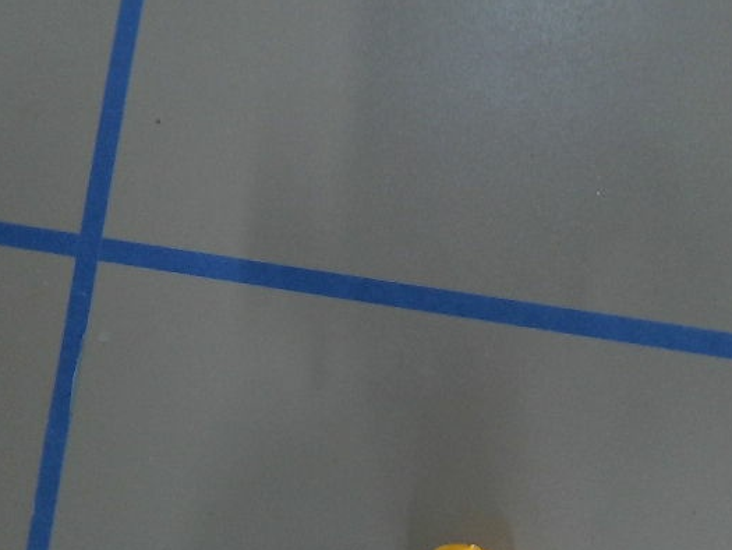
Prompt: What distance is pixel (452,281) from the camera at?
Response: approx. 254 mm

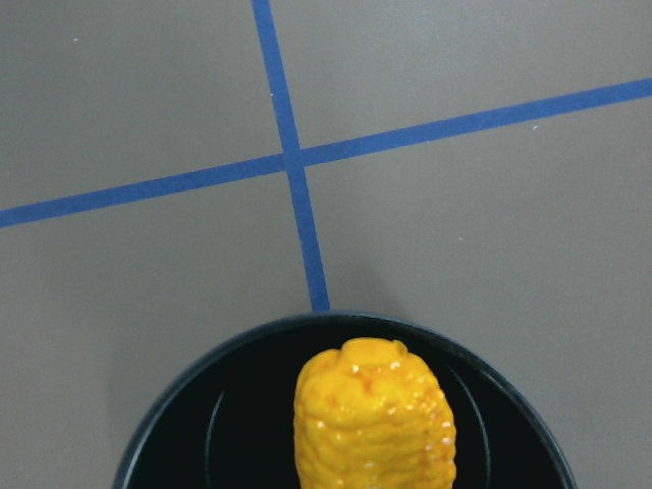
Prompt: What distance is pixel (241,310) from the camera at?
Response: approx. 259 mm

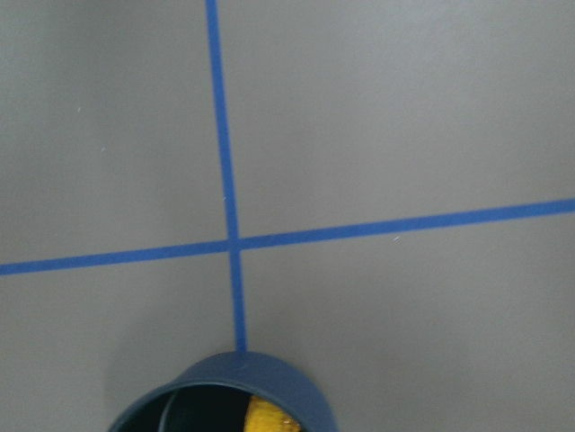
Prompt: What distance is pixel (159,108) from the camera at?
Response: approx. 352 mm

